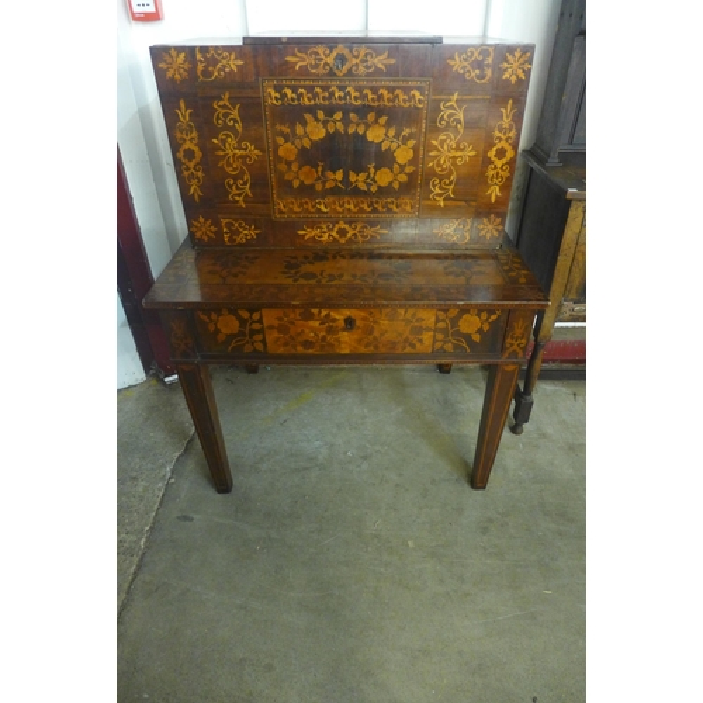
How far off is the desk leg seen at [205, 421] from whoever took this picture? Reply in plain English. Its depth is about 6.2 ft.
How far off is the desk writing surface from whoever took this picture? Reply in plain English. Its depth is about 5.6 ft.
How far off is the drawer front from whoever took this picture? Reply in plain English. Its depth is about 5.5 ft.
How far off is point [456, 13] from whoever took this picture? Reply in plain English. Its depth is about 6.5 ft.
